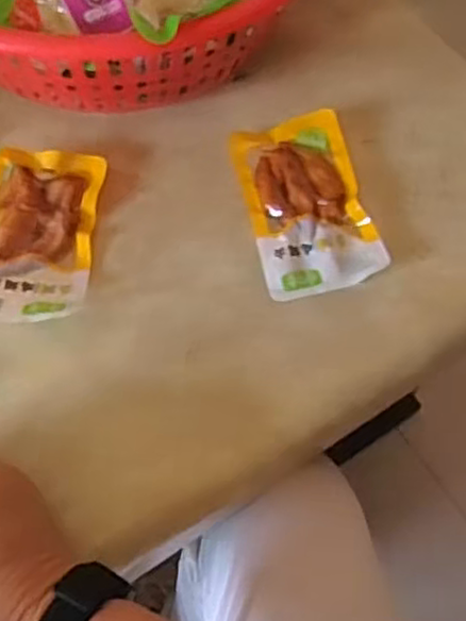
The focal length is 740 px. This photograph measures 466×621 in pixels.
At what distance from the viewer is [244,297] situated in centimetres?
49.6

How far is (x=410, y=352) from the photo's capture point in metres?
0.48

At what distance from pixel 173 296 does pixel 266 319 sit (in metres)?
0.06

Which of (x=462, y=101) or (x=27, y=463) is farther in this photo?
(x=462, y=101)

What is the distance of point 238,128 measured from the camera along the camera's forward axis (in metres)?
0.57

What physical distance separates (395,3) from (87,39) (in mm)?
323

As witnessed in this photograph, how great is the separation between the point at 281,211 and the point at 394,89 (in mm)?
164

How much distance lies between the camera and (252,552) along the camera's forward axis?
1.553 ft

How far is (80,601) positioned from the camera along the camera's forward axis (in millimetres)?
345

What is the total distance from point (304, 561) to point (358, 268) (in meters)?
0.19

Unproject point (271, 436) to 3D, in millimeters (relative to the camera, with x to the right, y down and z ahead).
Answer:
(24, 77, 454)

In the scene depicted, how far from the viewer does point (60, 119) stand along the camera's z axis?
1.890ft

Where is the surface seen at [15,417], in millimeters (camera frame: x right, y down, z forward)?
(-132, 65, 452)

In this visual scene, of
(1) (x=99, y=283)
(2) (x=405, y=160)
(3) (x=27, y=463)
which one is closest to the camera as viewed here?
(3) (x=27, y=463)

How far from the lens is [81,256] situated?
0.51 metres

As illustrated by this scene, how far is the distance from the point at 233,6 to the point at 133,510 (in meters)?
0.31

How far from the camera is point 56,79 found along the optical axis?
49.8 cm

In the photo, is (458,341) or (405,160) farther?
(405,160)

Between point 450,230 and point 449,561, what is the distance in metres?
0.64

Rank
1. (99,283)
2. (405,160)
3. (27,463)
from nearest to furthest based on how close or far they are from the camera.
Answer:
(27,463), (99,283), (405,160)

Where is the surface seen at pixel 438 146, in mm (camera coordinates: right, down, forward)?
(156, -124, 562)

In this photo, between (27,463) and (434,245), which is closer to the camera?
(27,463)

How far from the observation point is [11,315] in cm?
46.9
